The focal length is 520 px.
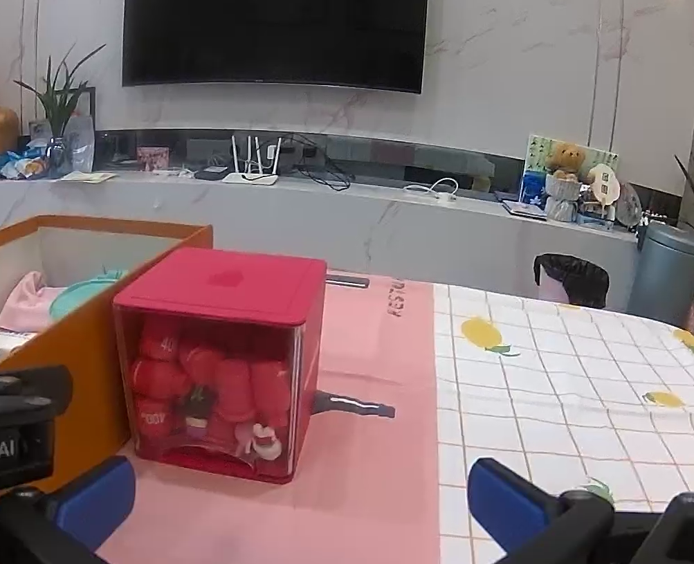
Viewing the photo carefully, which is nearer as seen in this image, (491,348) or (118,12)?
(491,348)

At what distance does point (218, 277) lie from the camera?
1.106ft

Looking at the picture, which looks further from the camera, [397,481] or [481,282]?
[481,282]

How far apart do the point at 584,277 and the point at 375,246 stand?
744mm

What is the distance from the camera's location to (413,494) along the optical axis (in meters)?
0.326

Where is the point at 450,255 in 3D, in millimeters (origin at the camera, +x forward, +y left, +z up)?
(1836, -371, 97)

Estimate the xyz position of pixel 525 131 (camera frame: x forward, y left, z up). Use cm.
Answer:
(190.4, -70.3, 59.7)

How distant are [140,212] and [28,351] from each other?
1846 millimetres

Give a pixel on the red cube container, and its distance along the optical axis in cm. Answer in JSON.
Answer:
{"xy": [222, 356], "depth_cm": 30.6}

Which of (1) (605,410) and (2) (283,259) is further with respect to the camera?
(1) (605,410)

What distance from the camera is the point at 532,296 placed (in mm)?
1833

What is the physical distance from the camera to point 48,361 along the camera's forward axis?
0.811ft

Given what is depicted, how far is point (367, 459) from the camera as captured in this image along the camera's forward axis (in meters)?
0.357

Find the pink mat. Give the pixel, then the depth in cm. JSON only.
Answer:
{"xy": [367, 425], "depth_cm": 39.6}

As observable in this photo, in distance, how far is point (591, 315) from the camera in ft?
2.130

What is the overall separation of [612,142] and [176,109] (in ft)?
5.878

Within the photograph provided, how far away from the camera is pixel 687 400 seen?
45.9 cm

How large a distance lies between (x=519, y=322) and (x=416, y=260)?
4.129 feet

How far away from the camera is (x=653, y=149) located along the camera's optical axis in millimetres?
1840
